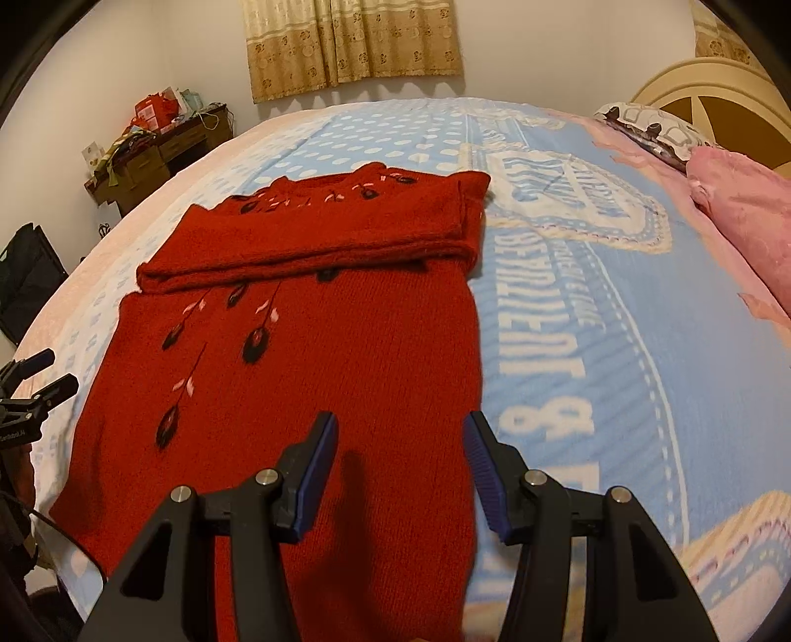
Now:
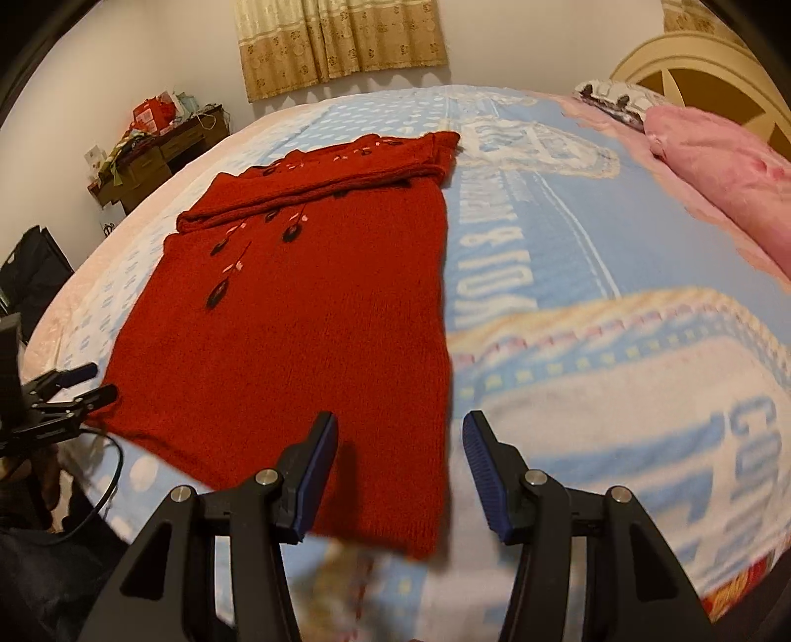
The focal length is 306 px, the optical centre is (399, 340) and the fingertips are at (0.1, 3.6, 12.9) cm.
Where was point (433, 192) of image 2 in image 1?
[460, 289]
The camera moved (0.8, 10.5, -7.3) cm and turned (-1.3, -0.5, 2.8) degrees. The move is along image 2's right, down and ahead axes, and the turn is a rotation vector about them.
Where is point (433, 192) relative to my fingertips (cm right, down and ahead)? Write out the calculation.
In image 1: (460, 289)
Lens distortion: too large to triangulate
Depth ≈ 26.7 cm
Right of the camera ≈ 3.3 cm
Down from the camera ≈ -14.2 cm
From the fingertips = (right, down, depth) − fingertips = (3.3, -14.2, 26.7) − (0.1, 3.6, 12.9) = (3.2, -17.8, 13.8) cm
Is that point where the fingertips would close? no
